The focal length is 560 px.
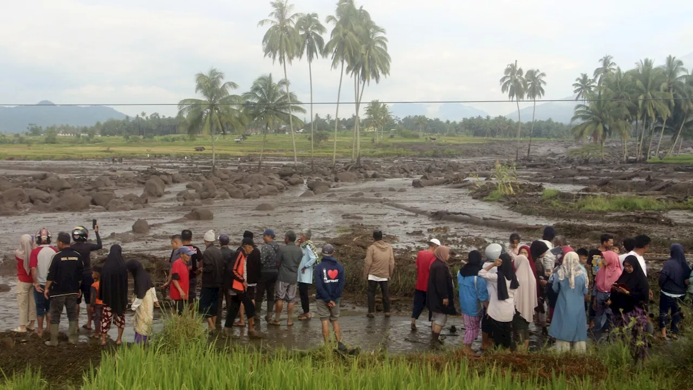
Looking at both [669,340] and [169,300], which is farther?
[169,300]

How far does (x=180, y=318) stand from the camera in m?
7.25

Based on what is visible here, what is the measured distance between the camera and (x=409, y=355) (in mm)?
7016

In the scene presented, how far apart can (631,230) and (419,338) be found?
10579 millimetres

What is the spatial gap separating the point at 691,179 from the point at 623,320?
30.5m

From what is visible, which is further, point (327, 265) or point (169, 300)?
point (169, 300)

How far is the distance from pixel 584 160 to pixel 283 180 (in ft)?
107

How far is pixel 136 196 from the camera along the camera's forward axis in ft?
92.3

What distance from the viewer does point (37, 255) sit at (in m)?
7.79

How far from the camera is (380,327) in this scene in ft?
29.8

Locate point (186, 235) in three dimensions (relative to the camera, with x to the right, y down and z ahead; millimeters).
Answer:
(-2330, 587, 8172)

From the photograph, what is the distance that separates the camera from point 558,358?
20.6ft

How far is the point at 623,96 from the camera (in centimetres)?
5138

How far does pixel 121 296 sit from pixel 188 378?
2726 mm

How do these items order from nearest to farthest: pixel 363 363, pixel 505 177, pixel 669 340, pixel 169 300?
pixel 363 363
pixel 669 340
pixel 169 300
pixel 505 177

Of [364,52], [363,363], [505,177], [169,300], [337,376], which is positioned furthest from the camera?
[364,52]

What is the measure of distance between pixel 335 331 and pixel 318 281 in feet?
2.46

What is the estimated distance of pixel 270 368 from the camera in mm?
5590

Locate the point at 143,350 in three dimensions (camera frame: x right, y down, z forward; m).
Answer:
(-2.13, 1.63, 5.88)

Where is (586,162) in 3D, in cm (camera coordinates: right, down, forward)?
(2332, -313, 5450)

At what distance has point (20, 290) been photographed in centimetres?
806

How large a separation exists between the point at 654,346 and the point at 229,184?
2814cm
